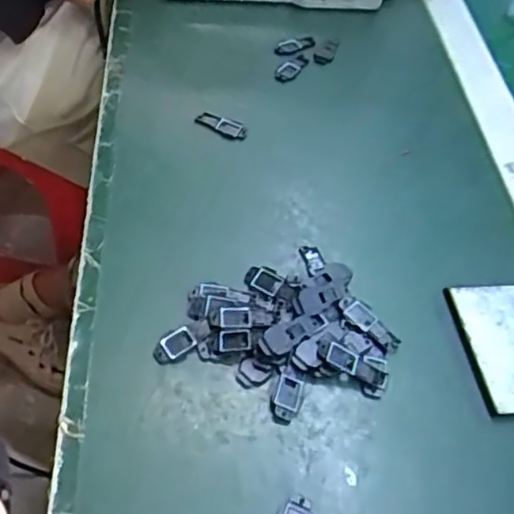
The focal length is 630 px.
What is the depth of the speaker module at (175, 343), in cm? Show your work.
Edges: (154, 359), (193, 333)
Real size ≈ 2.6 cm
Apparent size = sqrt((193 - 154)^2 + (359 - 333)^2) = 47 px
Depth = focal length * real size / apparent size = 630 * 2.6 / 47 = 34.9 cm
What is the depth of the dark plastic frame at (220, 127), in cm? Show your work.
Edges: (195, 117), (246, 135)
Real size ≈ 4.1 cm
Apparent size = sqrt((246 - 195)^2 + (135 - 117)^2) = 54 px
Depth = focal length * real size / apparent size = 630 * 4.1 / 54 = 47.8 cm
